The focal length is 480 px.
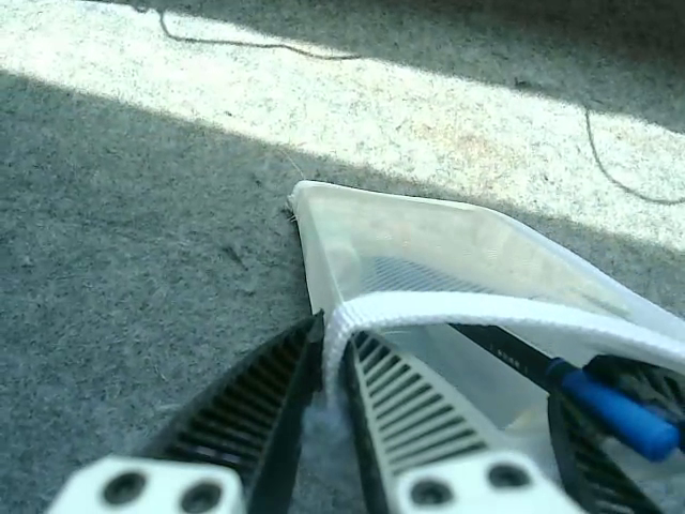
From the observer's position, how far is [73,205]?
30.0 centimetres

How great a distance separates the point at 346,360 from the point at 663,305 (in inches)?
11.22

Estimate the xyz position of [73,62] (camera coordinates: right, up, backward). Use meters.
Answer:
(-0.182, 0.131, -0.327)

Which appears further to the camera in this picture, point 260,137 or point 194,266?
point 260,137

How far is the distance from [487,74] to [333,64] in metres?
0.113

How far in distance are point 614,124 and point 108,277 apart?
0.359 meters

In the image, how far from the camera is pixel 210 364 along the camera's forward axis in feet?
0.922

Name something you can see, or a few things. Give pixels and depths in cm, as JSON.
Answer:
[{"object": "translucent white pouch", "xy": [460, 252], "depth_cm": 29.0}, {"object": "pen", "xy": [615, 407], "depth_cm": 10.9}]

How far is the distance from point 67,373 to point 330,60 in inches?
10.30

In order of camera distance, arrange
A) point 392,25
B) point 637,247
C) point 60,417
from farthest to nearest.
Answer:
point 392,25 > point 637,247 > point 60,417

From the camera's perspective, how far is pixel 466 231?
29.8 centimetres

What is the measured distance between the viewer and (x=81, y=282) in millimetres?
288

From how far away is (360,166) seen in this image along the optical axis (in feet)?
1.064

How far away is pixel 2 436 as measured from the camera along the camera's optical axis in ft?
0.857

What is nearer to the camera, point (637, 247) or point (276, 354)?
point (276, 354)

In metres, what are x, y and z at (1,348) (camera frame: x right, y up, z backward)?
(-0.193, -0.052, -0.273)

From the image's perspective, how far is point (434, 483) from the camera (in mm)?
75

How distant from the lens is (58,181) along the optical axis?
0.303 metres
